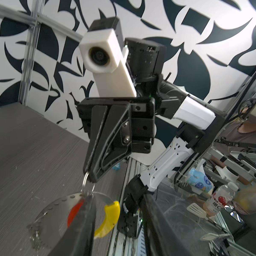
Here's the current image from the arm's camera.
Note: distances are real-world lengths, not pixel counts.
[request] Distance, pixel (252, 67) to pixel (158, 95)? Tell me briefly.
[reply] 62.7 centimeters
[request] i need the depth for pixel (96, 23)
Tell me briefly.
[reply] Pixel (96, 23) sits about 13.7 centimeters away.
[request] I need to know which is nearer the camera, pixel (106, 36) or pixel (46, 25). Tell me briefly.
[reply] pixel (106, 36)
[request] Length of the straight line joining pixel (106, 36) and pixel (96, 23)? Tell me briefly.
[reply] roughly 3.2 centimeters
